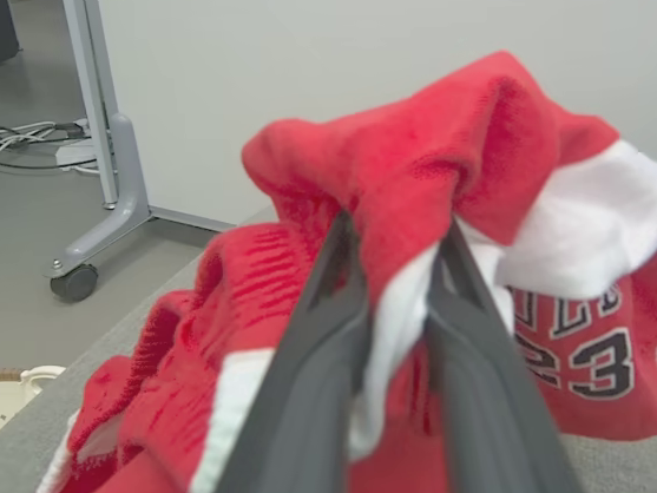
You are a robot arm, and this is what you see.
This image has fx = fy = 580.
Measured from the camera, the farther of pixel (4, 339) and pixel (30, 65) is pixel (30, 65).
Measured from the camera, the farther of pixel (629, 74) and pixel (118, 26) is pixel (118, 26).
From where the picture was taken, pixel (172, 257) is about 107.6 cm away.
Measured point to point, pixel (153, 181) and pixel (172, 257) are 13.9 cm apart.
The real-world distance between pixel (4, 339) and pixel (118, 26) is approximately 49.4 cm.
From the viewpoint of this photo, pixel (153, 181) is 104.7 cm away.
